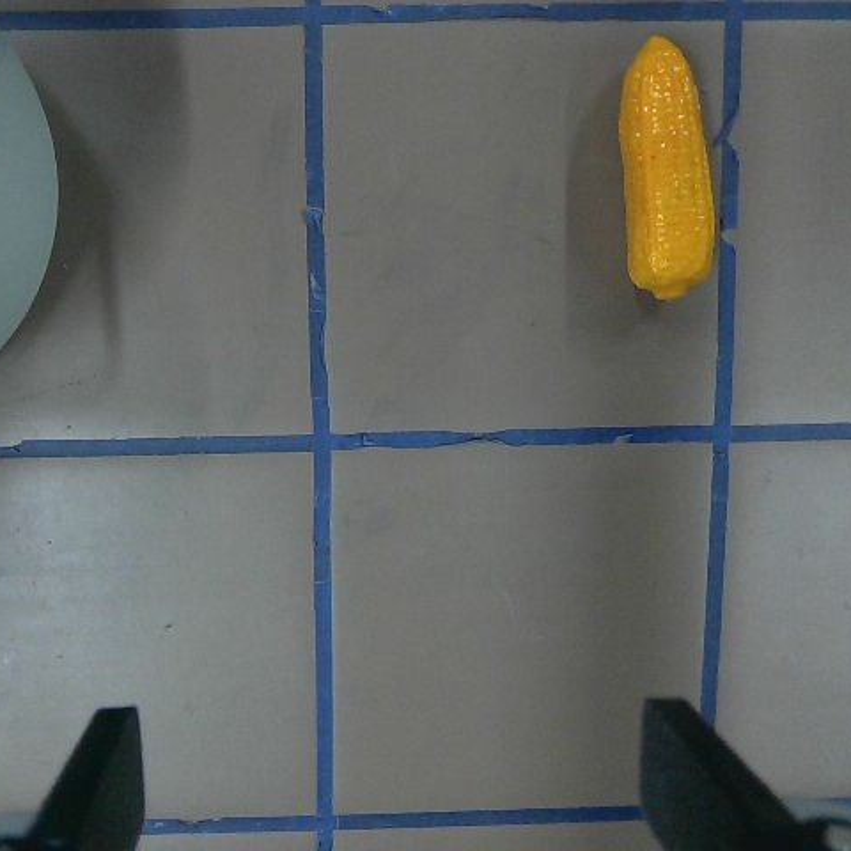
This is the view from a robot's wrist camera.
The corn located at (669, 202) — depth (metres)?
0.428
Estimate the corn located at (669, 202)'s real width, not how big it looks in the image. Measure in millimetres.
41
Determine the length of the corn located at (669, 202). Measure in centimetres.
13.9
